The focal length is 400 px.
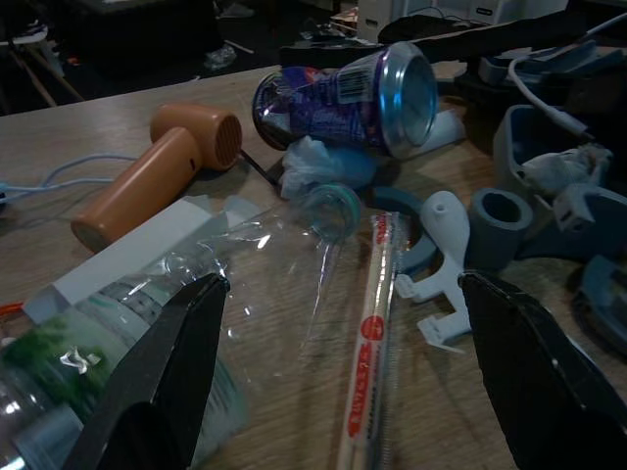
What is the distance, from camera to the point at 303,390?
16.5 centimetres

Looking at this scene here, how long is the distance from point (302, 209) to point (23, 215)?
189 millimetres

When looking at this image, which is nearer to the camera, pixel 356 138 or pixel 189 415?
pixel 189 415

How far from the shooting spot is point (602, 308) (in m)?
0.184

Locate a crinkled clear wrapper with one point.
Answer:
(308, 164)

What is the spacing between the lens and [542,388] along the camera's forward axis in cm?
7.0

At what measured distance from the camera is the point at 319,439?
150mm

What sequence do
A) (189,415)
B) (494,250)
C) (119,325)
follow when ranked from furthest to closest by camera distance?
(494,250), (119,325), (189,415)

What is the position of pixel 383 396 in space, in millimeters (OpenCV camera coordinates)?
(27, 67, 163)

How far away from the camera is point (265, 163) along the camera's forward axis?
11.77 inches

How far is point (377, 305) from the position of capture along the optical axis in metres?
0.178

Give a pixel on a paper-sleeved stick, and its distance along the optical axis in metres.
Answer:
(371, 332), 0.170 metres

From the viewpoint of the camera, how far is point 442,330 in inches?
6.87

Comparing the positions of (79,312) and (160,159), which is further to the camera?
(160,159)

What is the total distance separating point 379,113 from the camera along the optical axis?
0.218 metres

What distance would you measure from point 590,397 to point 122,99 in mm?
446

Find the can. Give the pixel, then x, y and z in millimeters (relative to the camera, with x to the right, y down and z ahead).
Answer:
(353, 92), at (20, -80, 227)

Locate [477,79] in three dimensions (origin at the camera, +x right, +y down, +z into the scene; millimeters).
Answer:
(134, -128, 334)

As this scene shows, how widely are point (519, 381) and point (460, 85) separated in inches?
12.41

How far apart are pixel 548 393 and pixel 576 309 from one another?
0.506ft
